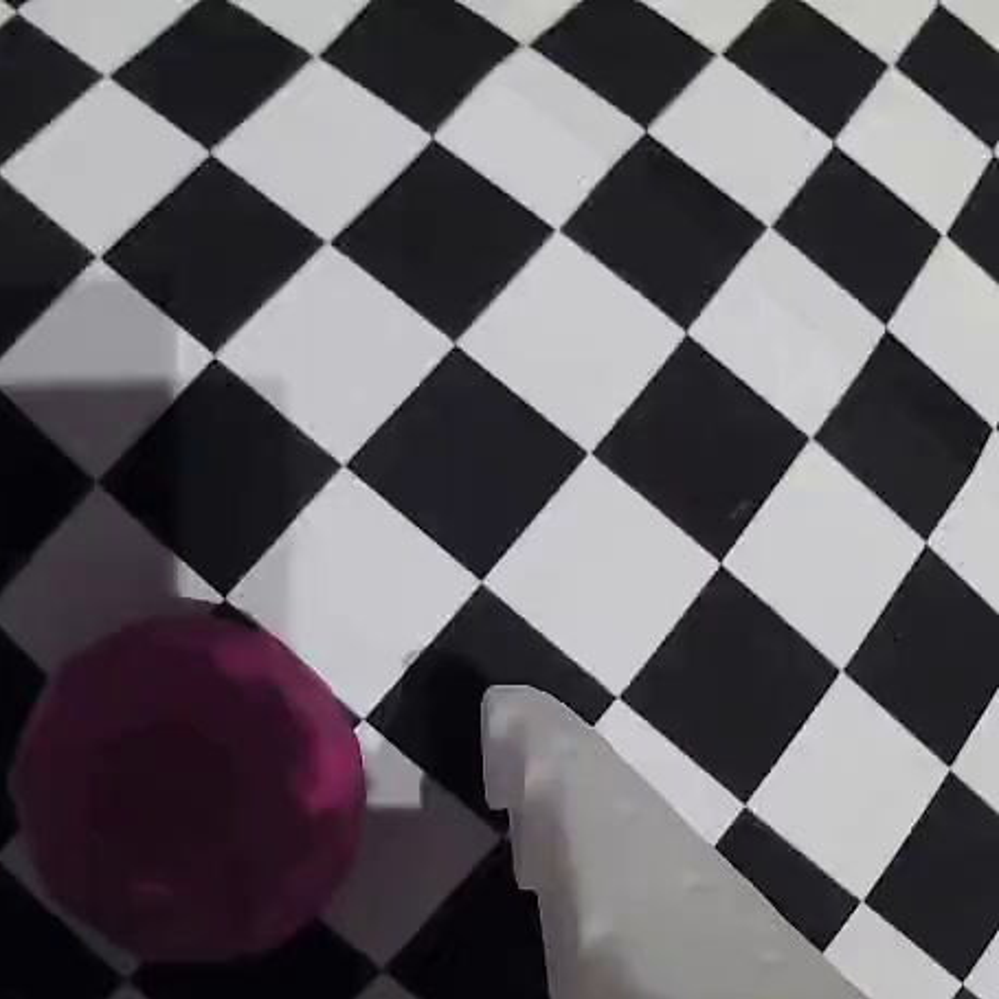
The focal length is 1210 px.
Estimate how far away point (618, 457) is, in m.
0.14
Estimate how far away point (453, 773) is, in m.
0.13
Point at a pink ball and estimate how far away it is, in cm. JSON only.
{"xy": [187, 778], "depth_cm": 10.0}
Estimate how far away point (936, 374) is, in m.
0.14
